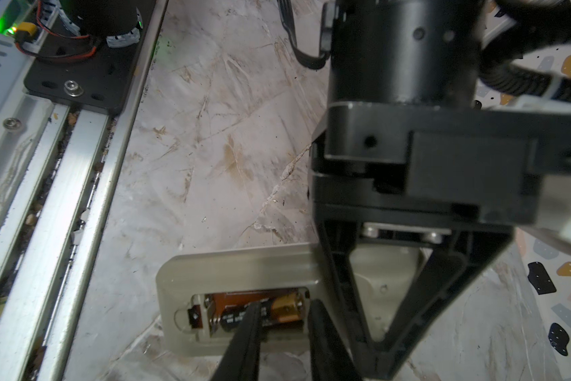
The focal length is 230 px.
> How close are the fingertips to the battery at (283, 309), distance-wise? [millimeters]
11 mm
